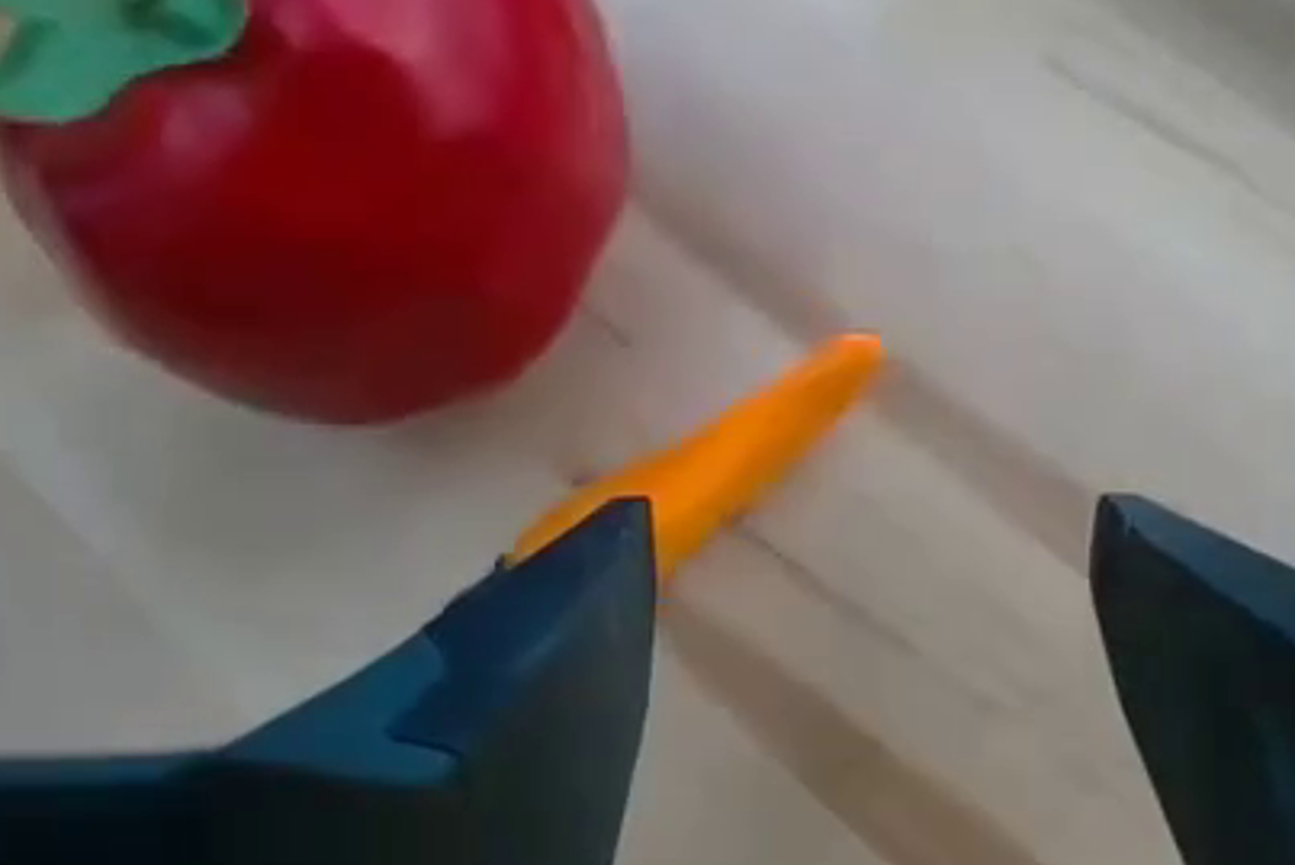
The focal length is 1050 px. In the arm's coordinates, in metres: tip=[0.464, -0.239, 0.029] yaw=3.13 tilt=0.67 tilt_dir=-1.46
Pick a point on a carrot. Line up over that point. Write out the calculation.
Carrot: at (708, 474)
Where the gripper would land: (899, 572)
Gap right in the picture ≈ -0.025 m
Gap up in the picture ≈ 0.013 m
Picture right, in the arm's axes = (cos(yaw), sin(yaw)) = (cos(3.13), sin(3.13)) = (-1.000, 0.012)
Picture up, in the arm's axes = (-sin(yaw), cos(yaw)) = (-0.012, -1.000)
Move = gap right × picture right + gap up × picture up = -0.025 × (-1.000, 0.012) + 0.013 × (-0.012, -1.000) = (0.025, -0.013) m
Goal = tip + move = (0.464, -0.239) + (0.025, -0.013) = (0.489, -0.252) m
Distance to move = √(0.025² + (-0.013)²) = 0.028 m
Lined up already (within 0.02 m)? 0.028 ≥ 0.02, so no
